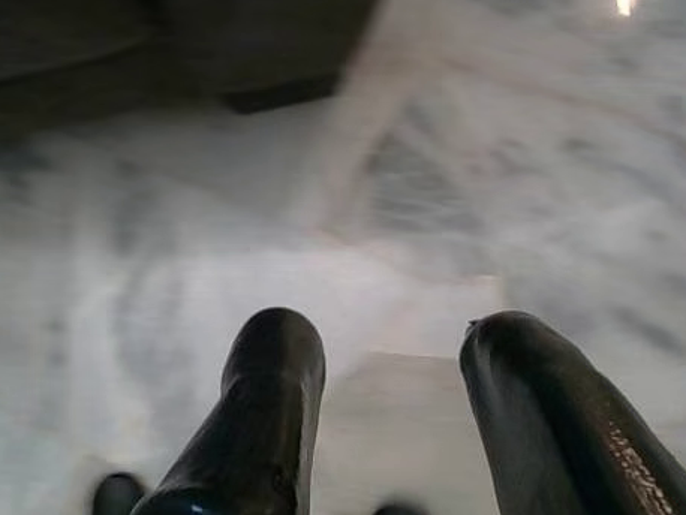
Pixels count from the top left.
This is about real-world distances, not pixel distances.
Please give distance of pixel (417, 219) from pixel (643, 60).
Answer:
I get 37.2 centimeters.
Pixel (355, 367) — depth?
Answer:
The depth is 62.8 centimeters.
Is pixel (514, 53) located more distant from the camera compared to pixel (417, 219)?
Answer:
Yes.
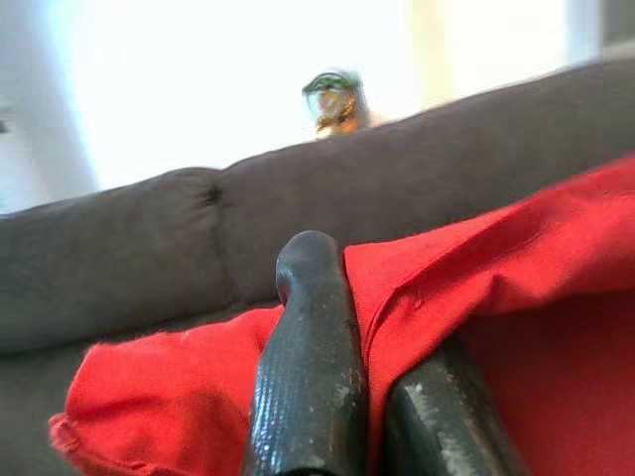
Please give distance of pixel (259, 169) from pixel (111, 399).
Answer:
I get 50.5 centimeters.
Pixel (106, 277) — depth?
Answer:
The depth is 56.3 centimeters.
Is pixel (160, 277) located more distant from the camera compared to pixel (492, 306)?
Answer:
Yes.
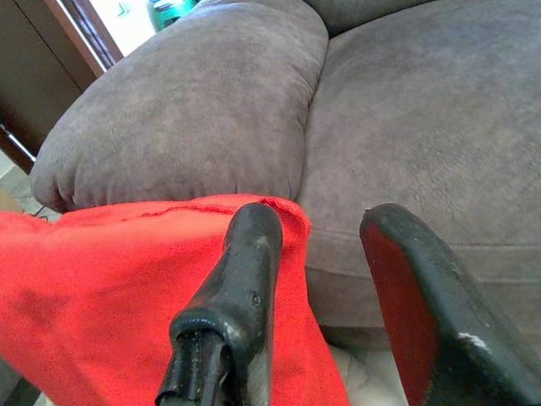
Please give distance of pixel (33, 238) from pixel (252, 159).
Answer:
I get 18.4 centimeters.
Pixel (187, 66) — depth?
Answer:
The depth is 36.8 centimeters.
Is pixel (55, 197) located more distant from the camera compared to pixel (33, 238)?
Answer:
Yes.
